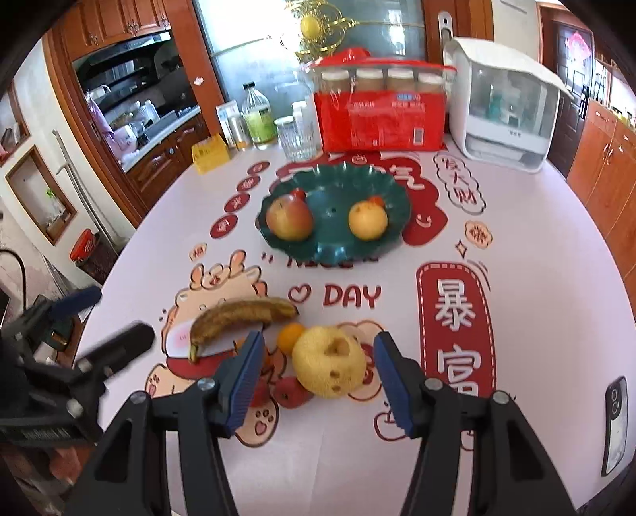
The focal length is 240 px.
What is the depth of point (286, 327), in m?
0.256
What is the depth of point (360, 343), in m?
0.260
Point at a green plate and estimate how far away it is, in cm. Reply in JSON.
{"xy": [332, 189], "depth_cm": 41.5}
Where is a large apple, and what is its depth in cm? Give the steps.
Position in the image: (288, 217)
Opposite edges: (273, 201), (308, 236)
Span in the image = √((308 - 273)² + (236 - 201)²) = 49 px
Actual span ≈ 7.0 cm
Depth = focal length · actual span / span in the image = 240 · 7.0 / 49 = 34.3 cm
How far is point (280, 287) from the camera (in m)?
0.321
